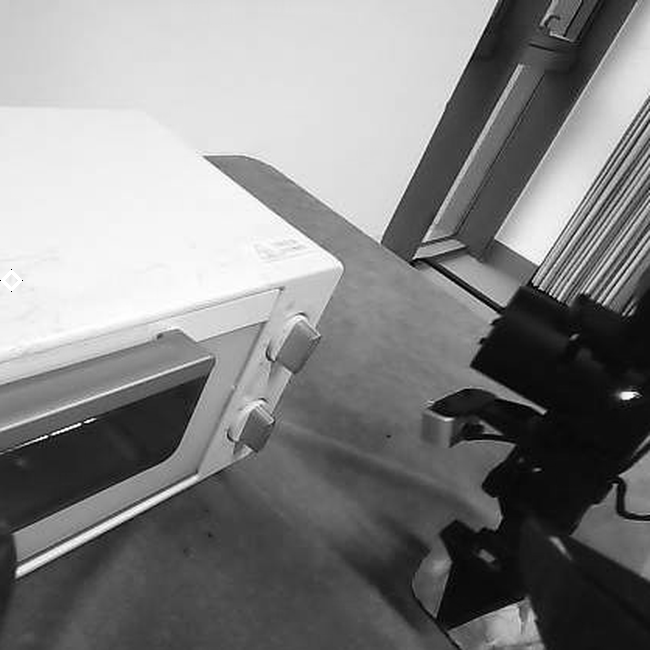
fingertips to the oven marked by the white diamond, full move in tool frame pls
11.2 centimeters to the left, 0.2 centimeters up and 19.4 centimeters forward.
